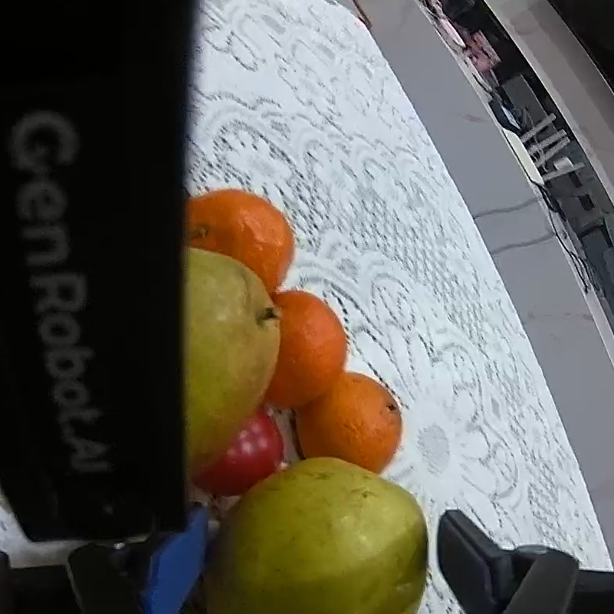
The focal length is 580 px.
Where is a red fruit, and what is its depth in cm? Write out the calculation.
Position in the image: (255, 454)
Edges: (215, 496), (278, 428)
Span in the image = √((278 − 215)² + (496 − 428)²) = 93 px
Physical span ≈ 3.0 cm
Depth = focal length × physical span ÷ span in the image = 580 × 3.0 ÷ 93 = 18.7 cm
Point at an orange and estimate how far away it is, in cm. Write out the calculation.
Position in the image: (353, 423)
Edges: (300, 408), (401, 430)
Span in the image = √((401 − 300)² + (430 − 408)²) = 103 px
Physical span ≈ 4.1 cm
Depth = focal length × physical span ÷ span in the image = 580 × 4.1 ÷ 103 = 23.1 cm
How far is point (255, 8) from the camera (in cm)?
37.3
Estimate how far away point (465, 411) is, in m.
0.360
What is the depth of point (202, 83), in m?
0.280
